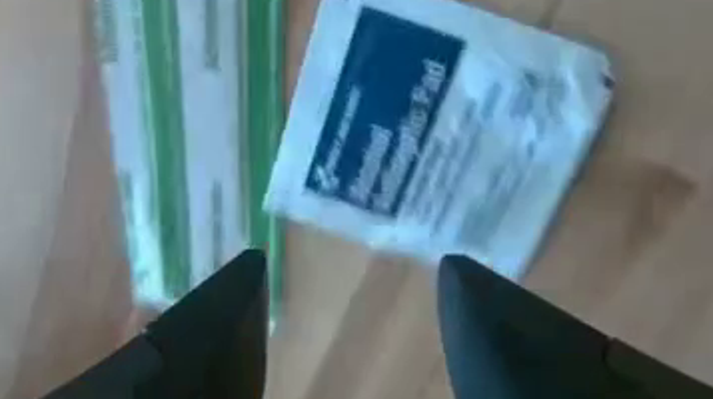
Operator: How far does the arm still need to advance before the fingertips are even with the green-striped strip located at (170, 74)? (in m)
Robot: about 0.027 m
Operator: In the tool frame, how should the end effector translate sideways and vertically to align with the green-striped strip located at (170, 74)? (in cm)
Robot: left 3.6 cm, up 3.1 cm
